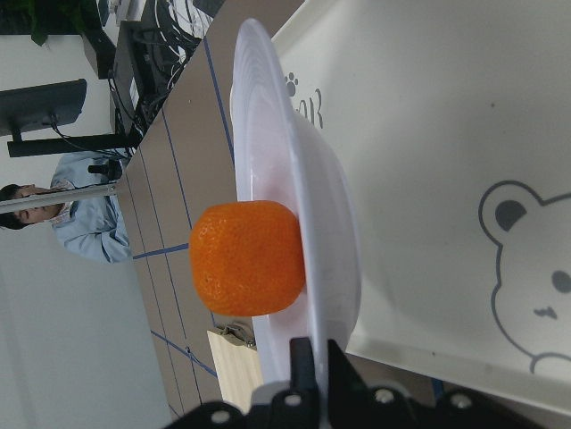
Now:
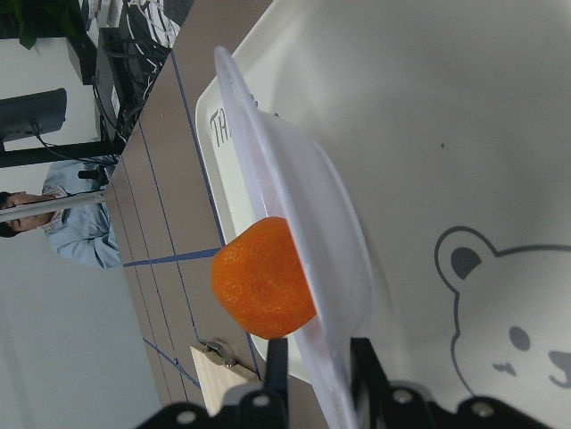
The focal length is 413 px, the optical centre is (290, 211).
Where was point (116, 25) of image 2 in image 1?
[137, 19]
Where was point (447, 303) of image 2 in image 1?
[489, 256]
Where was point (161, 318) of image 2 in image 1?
[173, 308]
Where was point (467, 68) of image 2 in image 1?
[520, 31]
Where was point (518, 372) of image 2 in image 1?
[560, 314]
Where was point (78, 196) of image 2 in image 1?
[89, 188]
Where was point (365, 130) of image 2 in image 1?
[411, 98]
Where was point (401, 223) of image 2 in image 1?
[444, 184]
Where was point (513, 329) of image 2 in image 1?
[556, 273]
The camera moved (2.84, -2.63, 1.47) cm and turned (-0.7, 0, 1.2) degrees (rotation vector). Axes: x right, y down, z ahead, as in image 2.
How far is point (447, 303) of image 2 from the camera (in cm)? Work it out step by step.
In image 1: (489, 256)
Lens distortion: small
Without the rotation = (489, 256) rotated by (0.7, 0, -1.2) degrees = (490, 247)
Disparity in y = 247 - 303 = -56 px
Pixels from centre = 247 - 211 = 36 px
Depth = (focal length * move down - pixels from centre * move ahead) / disparity = (413 * (-2.63) - 36 * 1.47) / (-56) = (-1086.19 - 52.92) / (-56) = -1139.11 / (-56) = 20.3 cm
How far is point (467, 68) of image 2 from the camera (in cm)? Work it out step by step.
In image 1: (520, 31)
Lens distortion: small
Without the rotation = (520, 31) rotated by (0.7, 0, -1.2) degrees = (517, 20)
Disparity in x = 517 - 467 = 50 px
Pixels from centre = 517 - 290 = 227 px
Depth = (focal length * move right - pixels from centre * move ahead) / disparity = (413 * 2.84 - 227 * 1.47) / 50 = (1172.92 - 333.69) / 50 = 839.23 / 50 = 16.8 cm
